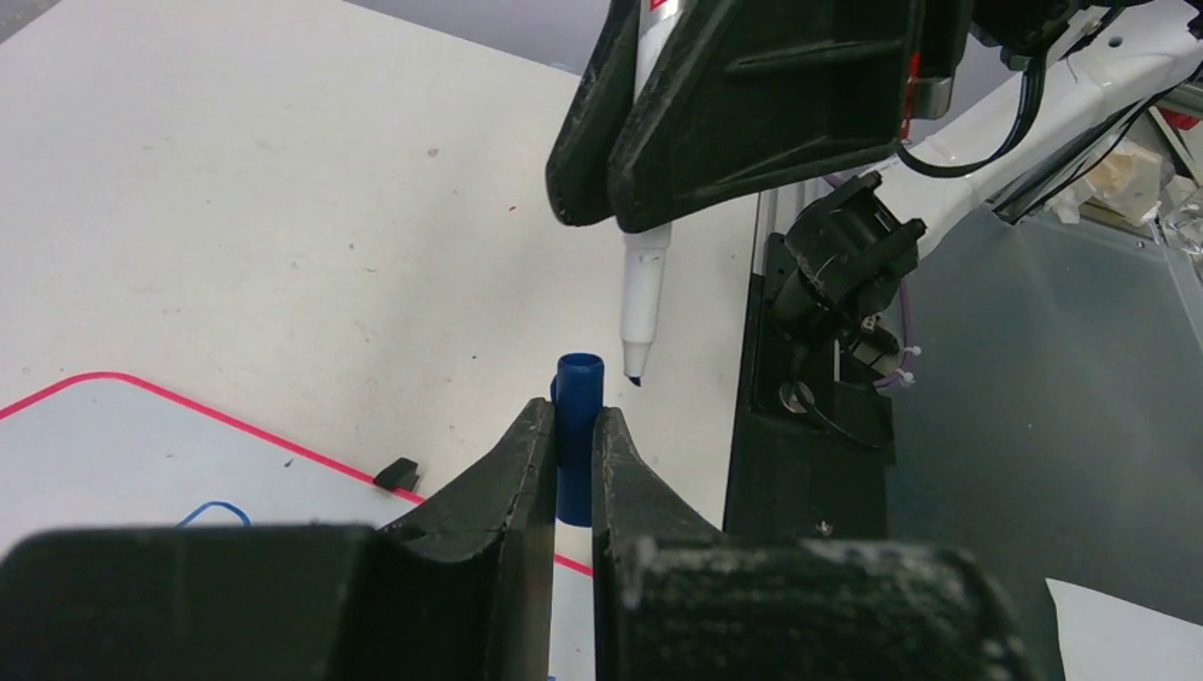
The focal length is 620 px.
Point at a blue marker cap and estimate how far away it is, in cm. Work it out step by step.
Pixel: (578, 379)
Opposite edges: (569, 523), (579, 353)
Size in the image = √((579 - 569)² + (523 - 353)²) = 170 px
True size ≈ 3.9 cm
Depth = focal length · true size / size in the image = 620 · 3.9 / 170 = 14.2 cm
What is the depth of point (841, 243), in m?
0.429
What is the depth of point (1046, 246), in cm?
68.9
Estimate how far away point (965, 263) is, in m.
0.645
